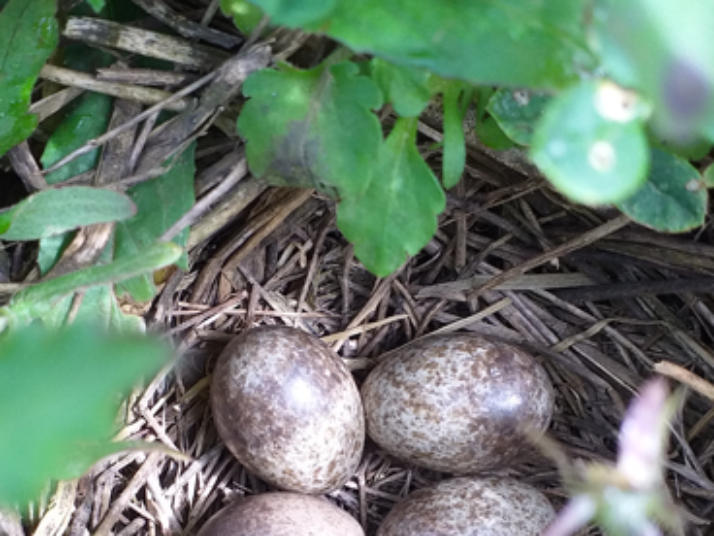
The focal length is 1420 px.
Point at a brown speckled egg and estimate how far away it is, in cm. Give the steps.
Location: (456, 402)
Edge pixels: (365, 404), (551, 401)
Apparent size = √((551 − 365)² + (404 − 401)²) = 186 px
True size ≈ 2.4 cm
Distance = focal length × true size ÷ apparent size = 1420 × 2.4 ÷ 186 = 18.3 cm
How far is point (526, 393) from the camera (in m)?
0.18
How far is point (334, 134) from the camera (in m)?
0.14
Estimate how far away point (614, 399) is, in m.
0.18
